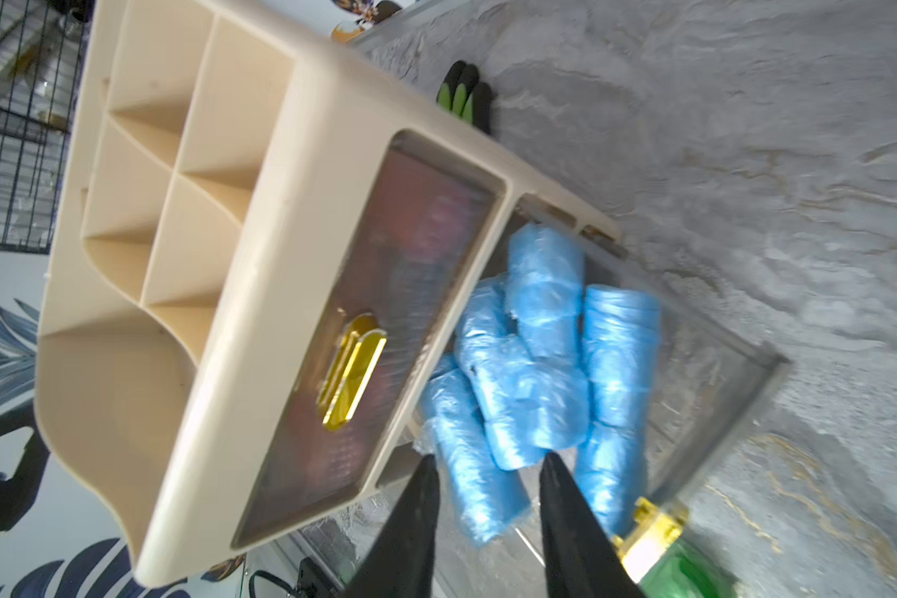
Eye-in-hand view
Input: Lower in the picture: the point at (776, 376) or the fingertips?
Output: the fingertips
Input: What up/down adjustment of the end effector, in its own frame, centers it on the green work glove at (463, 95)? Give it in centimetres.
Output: 7.3 centimetres up
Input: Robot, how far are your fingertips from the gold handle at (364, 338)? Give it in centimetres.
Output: about 7.4 centimetres
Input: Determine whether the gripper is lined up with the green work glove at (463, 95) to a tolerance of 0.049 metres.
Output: no
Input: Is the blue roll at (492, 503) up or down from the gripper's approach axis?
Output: down
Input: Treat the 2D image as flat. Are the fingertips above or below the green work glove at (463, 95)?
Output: below
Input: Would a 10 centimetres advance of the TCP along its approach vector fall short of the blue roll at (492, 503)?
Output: no
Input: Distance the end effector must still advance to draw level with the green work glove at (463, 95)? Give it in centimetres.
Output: about 36.7 centimetres
